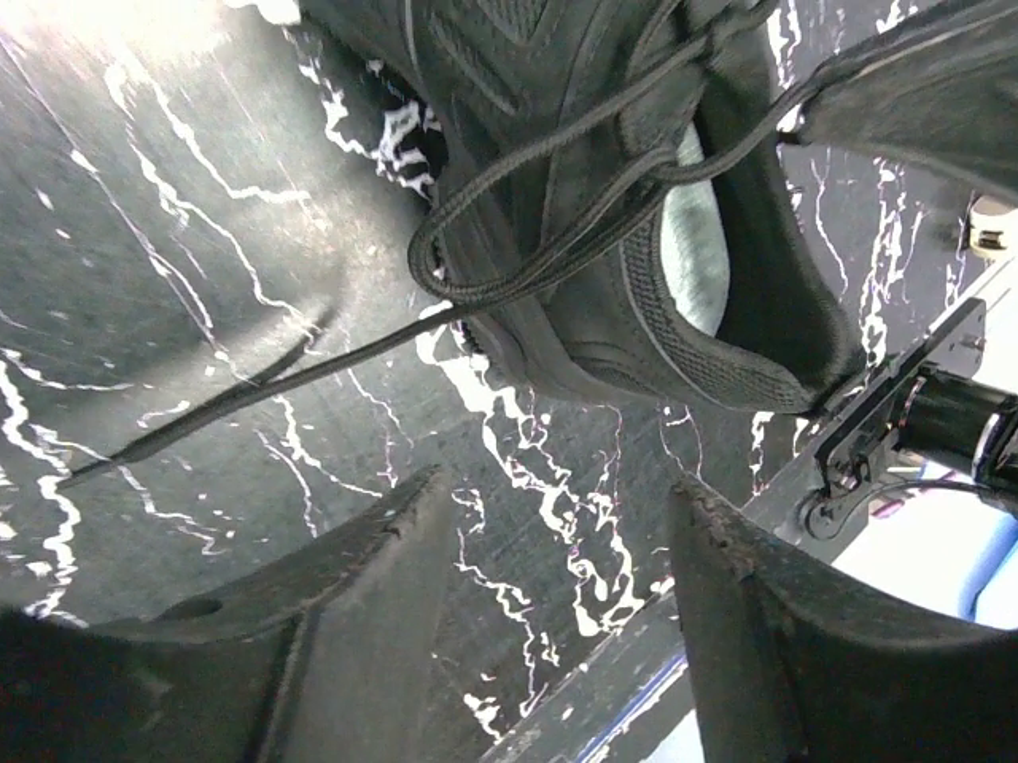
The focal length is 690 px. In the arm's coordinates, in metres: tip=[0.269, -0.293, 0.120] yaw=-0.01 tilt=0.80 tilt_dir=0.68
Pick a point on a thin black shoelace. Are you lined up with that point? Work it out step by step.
Thin black shoelace: pixel (651, 174)
Going straight down, the gripper lands at: (360, 343)
Error right in the picture: about 0.038 m
Error up in the picture: about 0.058 m
Picture right, in the arm's axes = (cos(yaw), sin(yaw)) = (cos(-0.01), sin(-0.01)) = (1.000, -0.010)
Picture up, in the arm's axes = (-sin(yaw), cos(yaw)) = (0.010, 1.000)
Move = error right * picture right + error up * picture up = 0.038 * (1.000, -0.010) + 0.058 * (0.010, 1.000) = (0.039, 0.058) m
Goal = tip + move = (0.269, -0.293) + (0.039, 0.058) = (0.308, -0.235) m
Distance to move = sqrt(0.039^2 + 0.058^2) = 0.070 m
Lined up (within 0.02 m)? 0.070 >= 0.02, so no
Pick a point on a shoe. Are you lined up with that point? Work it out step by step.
Shoe: pixel (511, 64)
Going straight down, the gripper lands at: (360, 343)
Error right in the picture: about 0.011 m
Error up in the picture: about 0.081 m
Picture right, in the arm's axes = (cos(yaw), sin(yaw)) = (cos(-0.01), sin(-0.01)) = (1.000, -0.010)
Picture up, in the arm's axes = (-sin(yaw), cos(yaw)) = (0.010, 1.000)
Move = error right * picture right + error up * picture up = 0.011 * (1.000, -0.010) + 0.081 * (0.010, 1.000) = (0.012, 0.081) m
Goal = tip + move = (0.269, -0.293) + (0.012, 0.081) = (0.281, -0.212) m
Distance to move = sqrt(0.012^2 + 0.081^2) = 0.082 m
Lined up (within 0.02 m)? 0.082 >= 0.02, so no
